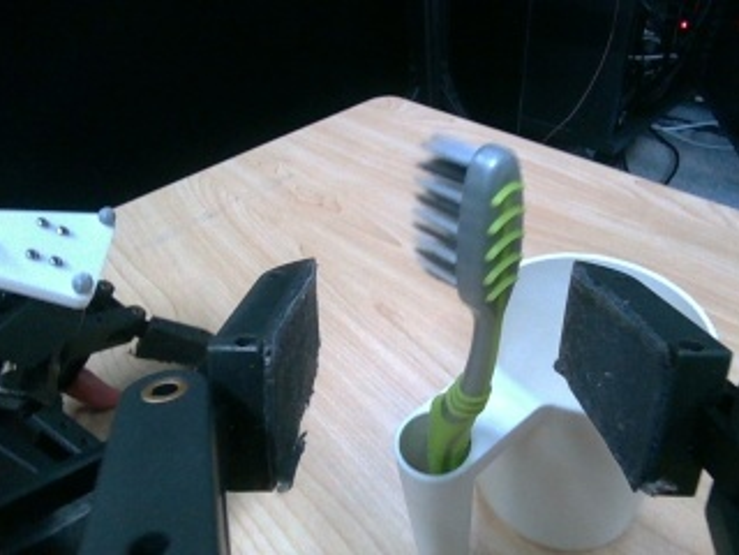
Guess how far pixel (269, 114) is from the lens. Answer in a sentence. The range from the camera to pixel (269, 114) is 113.2 cm.
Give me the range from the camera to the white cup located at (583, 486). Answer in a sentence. The white cup located at (583, 486) is at a depth of 16.5 cm.
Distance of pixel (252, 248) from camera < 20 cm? No
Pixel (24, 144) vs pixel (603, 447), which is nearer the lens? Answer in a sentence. Pixel (24, 144) and pixel (603, 447) differ in depth, and the closer of them is pixel (603, 447).
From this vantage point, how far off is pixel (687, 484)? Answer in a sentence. The estimated depth of pixel (687, 484) from the camera is 7.1 cm.
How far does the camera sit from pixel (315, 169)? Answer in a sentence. Pixel (315, 169) is at a depth of 47.3 cm.
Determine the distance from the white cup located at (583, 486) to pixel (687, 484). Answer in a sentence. The white cup located at (583, 486) and pixel (687, 484) are 10.5 cm apart.
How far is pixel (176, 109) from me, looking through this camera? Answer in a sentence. From where the picture was taken, pixel (176, 109) is about 97.6 cm away.
